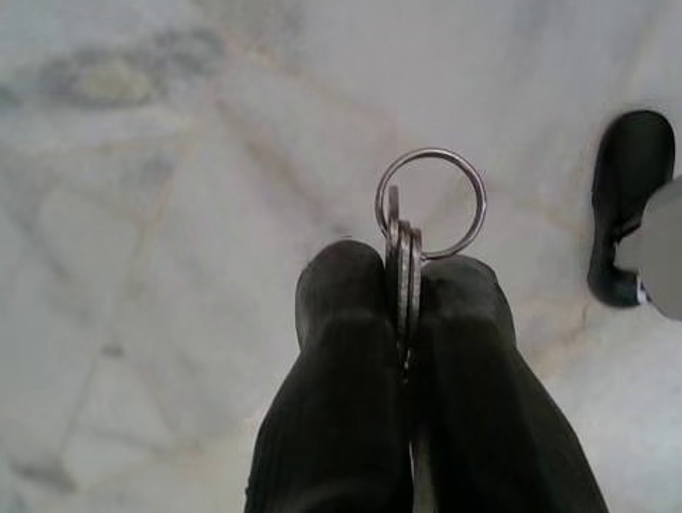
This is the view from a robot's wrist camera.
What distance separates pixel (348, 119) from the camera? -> 0.621 m
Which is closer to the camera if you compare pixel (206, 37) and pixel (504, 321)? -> Pixel (504, 321)
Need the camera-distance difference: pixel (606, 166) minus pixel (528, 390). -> 0.494 m
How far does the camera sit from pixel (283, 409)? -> 0.067 m
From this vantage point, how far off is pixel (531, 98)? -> 0.582 m
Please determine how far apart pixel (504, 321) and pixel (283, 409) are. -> 0.033 m
